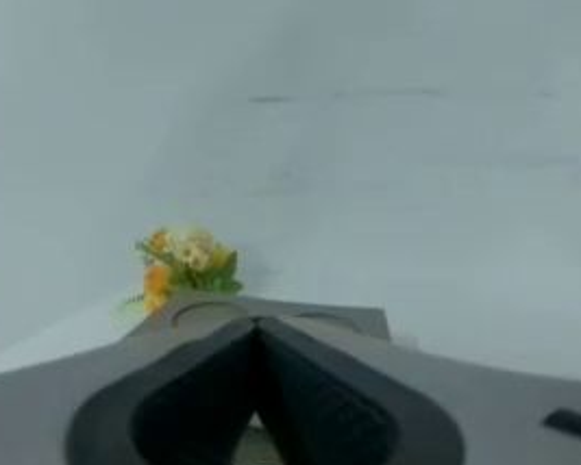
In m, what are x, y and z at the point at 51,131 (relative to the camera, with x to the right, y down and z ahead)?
(-0.543, -0.211, 0.603)

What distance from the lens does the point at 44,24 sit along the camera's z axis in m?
0.550

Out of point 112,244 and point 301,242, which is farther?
point 112,244

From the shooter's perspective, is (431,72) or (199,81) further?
(199,81)

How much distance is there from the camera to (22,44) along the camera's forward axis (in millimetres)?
574

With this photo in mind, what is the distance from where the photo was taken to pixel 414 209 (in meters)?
0.491

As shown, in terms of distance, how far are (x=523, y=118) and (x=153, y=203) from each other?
0.639m

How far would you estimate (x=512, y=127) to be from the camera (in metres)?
0.433

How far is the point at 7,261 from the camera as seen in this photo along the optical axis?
28.62 inches

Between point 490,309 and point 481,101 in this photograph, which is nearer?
point 481,101

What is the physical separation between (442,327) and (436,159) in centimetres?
26.7

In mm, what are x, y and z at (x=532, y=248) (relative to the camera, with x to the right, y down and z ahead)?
(375, 39, 468)

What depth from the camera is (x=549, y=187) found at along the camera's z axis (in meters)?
0.442

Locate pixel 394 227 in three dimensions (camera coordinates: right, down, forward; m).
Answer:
(0.160, -0.006, 0.503)

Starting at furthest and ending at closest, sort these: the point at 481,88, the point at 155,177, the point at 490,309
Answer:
the point at 155,177 → the point at 490,309 → the point at 481,88

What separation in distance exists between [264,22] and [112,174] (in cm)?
41.6

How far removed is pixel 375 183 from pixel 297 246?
0.160m

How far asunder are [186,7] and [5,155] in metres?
0.626

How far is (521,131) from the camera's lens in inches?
16.99

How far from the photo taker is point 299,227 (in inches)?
21.04

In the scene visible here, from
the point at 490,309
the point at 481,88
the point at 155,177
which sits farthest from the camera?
the point at 155,177

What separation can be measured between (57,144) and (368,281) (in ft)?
2.290

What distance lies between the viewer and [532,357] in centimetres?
50.3
